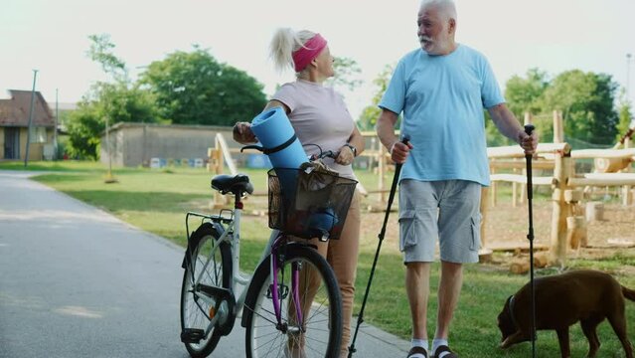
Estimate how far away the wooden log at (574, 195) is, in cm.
955.5
